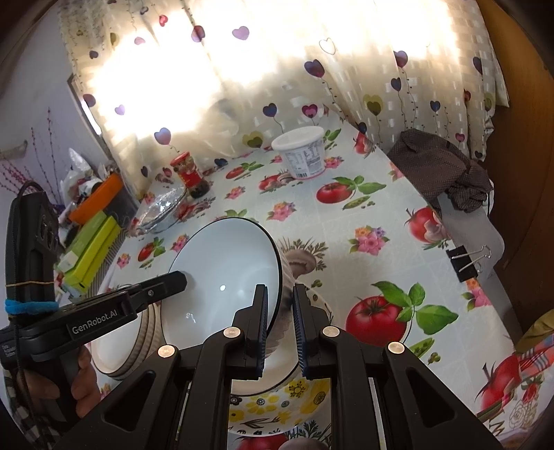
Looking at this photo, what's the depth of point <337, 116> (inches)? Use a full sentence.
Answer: From where the picture was taken, point <337, 116> is about 19.9 inches away.
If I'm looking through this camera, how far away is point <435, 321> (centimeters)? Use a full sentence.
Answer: Measured from the camera, point <435, 321> is 16.9 centimeters away.
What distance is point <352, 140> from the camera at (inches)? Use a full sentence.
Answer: Measured from the camera, point <352, 140> is 18.0 inches away.
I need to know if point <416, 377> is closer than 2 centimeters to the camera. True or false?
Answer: False
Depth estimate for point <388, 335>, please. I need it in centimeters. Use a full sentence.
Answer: The camera sees point <388, 335> at a depth of 18.5 centimeters.
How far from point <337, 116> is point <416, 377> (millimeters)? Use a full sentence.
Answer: The direct distance between point <416, 377> and point <337, 116> works out to 603 millimeters.
